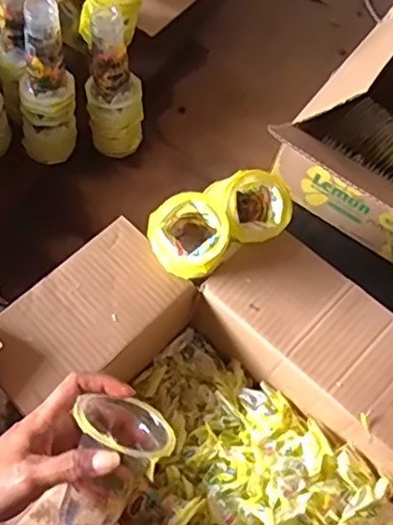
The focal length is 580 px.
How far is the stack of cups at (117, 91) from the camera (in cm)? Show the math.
Opposite edges: (105, 7), (120, 158)
Physical span ≈ 21.3 cm
Span in pixels = √((120 − 105)² + (158 − 7)²) = 152 px
Distance from the camera = focal length × physical span ÷ span in pixels = 580 × 21.3 ÷ 152 = 81.3 cm
